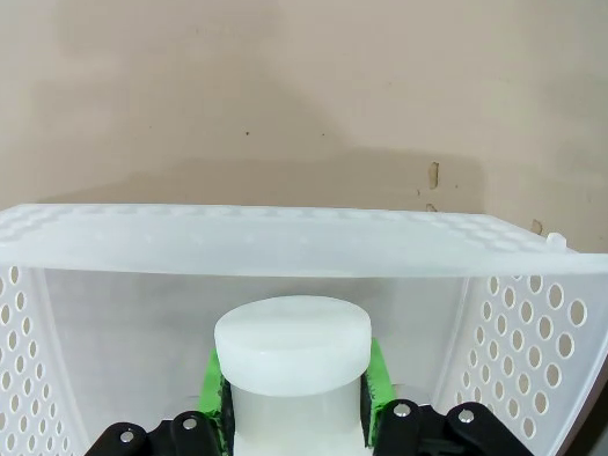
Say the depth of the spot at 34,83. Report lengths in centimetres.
12.2 cm
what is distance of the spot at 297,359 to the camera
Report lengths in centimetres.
11.6 cm
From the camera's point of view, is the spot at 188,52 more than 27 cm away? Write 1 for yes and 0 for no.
0
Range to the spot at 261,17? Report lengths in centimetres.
12.7 cm
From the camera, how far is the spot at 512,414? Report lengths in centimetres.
13.7 cm
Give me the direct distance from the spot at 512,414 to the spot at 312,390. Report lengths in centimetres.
8.4 cm
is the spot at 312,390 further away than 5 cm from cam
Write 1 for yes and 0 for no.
1
